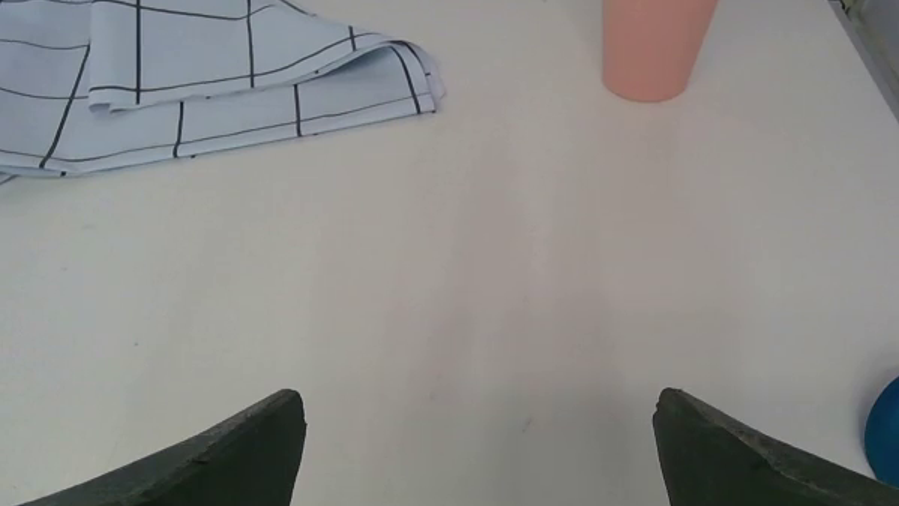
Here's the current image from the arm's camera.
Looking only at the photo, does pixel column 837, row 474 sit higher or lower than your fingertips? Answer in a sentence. Pixel column 837, row 474 is lower in the photo.
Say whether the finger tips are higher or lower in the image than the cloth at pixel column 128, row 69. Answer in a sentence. The finger tips are lower in the image.
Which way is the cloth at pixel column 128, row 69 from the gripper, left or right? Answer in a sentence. Aligning the TCP with the cloth requires a shift to the left.
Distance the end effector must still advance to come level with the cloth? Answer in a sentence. Along the tool axis, the cloth sits beyond the tool tip by 0.347 meters.
